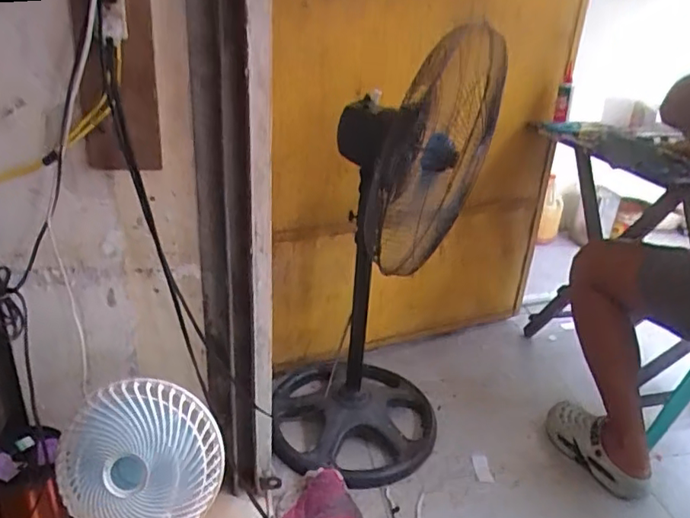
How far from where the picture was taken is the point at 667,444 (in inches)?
55.63

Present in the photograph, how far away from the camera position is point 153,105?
0.813m

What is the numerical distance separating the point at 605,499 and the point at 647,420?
0.315 m

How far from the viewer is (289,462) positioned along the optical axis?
1339 mm

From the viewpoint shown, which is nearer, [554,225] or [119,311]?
[119,311]

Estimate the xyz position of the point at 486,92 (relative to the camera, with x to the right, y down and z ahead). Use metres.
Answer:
(0.300, -0.353, 1.219)

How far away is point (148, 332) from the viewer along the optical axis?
2.984 feet

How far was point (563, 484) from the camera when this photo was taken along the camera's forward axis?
127.5 centimetres

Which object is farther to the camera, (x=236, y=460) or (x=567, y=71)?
(x=567, y=71)

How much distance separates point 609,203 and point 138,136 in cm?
206.5

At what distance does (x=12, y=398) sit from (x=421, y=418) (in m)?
0.915

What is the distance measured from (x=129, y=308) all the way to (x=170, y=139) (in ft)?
0.890

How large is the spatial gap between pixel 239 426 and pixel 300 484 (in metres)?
0.290

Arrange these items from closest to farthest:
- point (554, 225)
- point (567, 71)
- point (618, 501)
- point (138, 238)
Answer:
1. point (138, 238)
2. point (618, 501)
3. point (567, 71)
4. point (554, 225)

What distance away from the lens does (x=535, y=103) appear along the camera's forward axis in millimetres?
1459

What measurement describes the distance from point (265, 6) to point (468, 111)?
1.471 feet

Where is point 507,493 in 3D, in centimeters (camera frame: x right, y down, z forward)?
(36.0, 51.8, 127.1)

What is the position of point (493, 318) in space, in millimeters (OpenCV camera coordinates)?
(465, 188, 1804)

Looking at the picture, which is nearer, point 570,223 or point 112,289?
point 112,289

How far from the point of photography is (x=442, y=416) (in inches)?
59.74

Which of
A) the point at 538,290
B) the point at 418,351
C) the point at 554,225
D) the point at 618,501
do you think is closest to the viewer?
the point at 618,501

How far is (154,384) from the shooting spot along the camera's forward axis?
780mm

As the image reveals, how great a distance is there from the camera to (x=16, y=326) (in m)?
0.819
